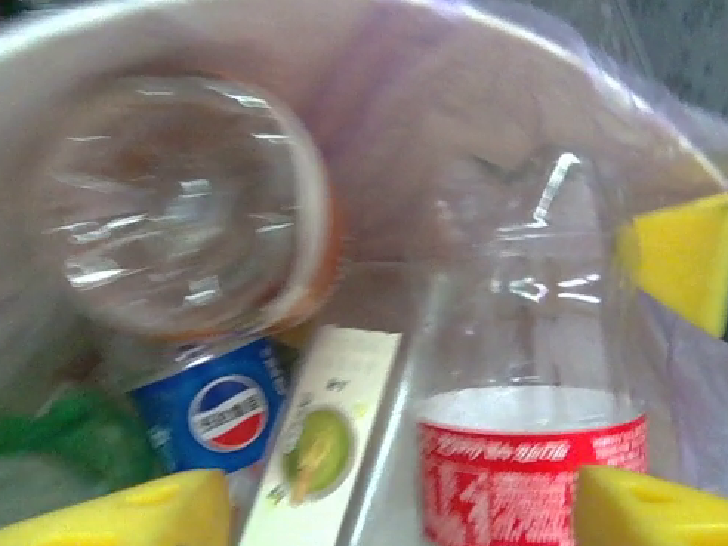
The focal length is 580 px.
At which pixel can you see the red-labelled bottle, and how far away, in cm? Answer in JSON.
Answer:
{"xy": [531, 487], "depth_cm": 13.1}

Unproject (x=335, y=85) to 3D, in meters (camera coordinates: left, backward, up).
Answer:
(0.007, -0.154, 0.050)

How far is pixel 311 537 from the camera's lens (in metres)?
0.17

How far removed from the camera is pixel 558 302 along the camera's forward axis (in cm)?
15.0

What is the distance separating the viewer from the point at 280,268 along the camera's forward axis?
0.14 m

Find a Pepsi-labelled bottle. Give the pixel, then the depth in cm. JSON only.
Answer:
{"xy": [222, 419], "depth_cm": 20.9}

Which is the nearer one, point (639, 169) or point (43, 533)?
point (43, 533)

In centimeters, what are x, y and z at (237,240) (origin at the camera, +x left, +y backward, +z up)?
(3.1, -14.5, 0.8)

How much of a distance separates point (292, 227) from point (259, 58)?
42mm

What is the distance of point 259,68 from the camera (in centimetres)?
14.4

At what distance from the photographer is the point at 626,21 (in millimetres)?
619

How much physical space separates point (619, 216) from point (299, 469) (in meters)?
0.12

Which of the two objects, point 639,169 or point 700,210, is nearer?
point 700,210

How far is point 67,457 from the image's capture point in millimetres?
195

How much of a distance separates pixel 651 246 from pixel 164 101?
0.13 metres

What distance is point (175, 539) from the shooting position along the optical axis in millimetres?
74

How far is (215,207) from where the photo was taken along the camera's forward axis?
0.476ft

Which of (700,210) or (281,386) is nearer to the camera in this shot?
(700,210)

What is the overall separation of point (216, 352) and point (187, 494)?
0.14 metres
